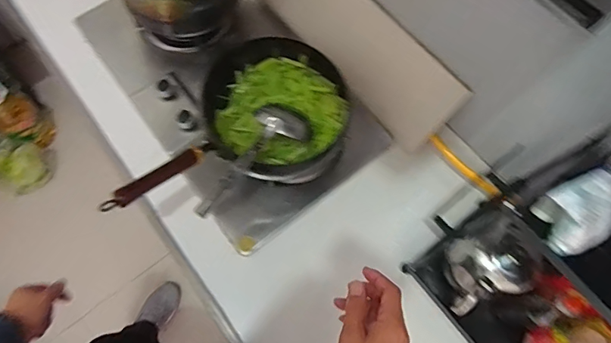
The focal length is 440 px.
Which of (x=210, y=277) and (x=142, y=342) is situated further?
(x=142, y=342)

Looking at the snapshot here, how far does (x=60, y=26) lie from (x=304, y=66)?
23.31 inches

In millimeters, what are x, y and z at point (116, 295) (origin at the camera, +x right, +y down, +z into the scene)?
(-637, 417, 1442)

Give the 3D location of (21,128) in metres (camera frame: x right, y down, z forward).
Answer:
(-0.981, -0.147, 1.420)

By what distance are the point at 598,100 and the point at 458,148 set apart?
0.230 meters

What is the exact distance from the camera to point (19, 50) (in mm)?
1396

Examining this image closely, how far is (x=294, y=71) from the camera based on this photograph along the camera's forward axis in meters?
0.844

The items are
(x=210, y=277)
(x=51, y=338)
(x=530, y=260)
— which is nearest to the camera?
(x=530, y=260)

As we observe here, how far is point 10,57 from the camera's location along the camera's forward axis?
4.504ft

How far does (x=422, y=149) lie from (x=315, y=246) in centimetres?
28.8

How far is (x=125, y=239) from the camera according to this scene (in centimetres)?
148.4

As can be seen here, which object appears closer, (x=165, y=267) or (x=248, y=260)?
(x=248, y=260)

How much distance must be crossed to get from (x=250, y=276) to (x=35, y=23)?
0.753m

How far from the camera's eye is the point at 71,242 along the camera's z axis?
4.814 ft

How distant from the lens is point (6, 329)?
0.574 metres

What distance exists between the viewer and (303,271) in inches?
33.90

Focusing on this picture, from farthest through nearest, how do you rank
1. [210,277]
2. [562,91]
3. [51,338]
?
[51,338], [210,277], [562,91]

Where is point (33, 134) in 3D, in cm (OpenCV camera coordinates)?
(-96.4, -13.2, 146.1)

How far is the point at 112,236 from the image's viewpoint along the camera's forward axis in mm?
1480

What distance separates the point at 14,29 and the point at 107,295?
930 millimetres

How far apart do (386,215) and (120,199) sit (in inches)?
20.21

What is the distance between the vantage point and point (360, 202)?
0.877 metres

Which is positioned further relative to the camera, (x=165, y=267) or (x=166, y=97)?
(x=165, y=267)
